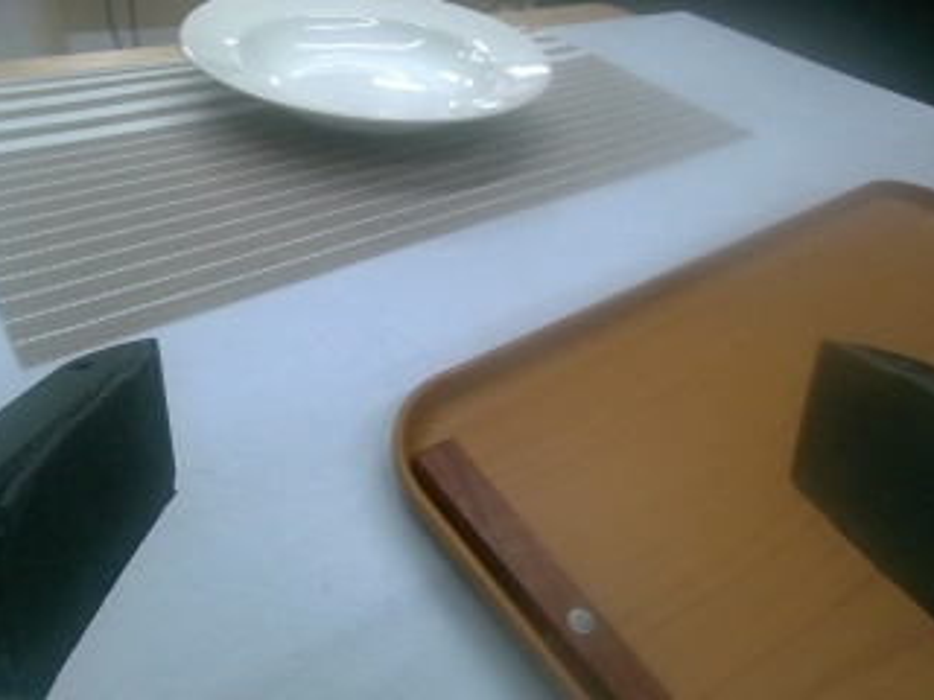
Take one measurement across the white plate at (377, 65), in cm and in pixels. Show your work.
Physical size ~ 19.8 cm
Edge pixels: (199, 65), (547, 65)
Size in pixels = 547 - 199 = 348 px
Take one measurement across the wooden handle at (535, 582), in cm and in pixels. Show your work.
Physical size ~ 1.4 cm
Edge pixels: (514, 601), (556, 565)
Size in pixels = sqrt((556 - 514)**2 + (601 - 565)**2) = 55 px
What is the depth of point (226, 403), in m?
0.206
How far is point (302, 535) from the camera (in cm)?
17.5
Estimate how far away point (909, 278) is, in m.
0.309
